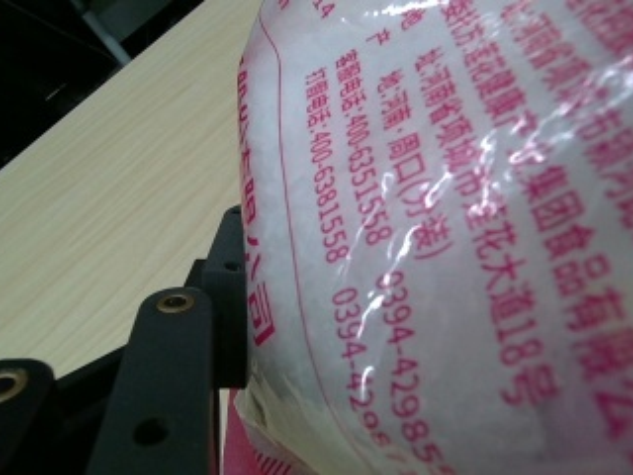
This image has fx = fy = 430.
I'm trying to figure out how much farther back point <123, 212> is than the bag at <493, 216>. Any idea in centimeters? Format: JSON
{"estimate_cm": 23.0}
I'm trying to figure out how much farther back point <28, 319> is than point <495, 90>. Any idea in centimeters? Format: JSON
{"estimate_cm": 20.2}
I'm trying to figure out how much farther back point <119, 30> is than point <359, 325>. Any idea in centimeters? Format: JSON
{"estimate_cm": 135.5}
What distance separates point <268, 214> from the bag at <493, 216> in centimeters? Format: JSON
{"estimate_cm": 3.0}
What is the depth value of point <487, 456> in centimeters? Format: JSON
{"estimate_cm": 4.3}
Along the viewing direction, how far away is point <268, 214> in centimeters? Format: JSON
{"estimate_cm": 6.1}
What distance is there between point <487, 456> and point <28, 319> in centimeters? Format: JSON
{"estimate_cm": 28.7}
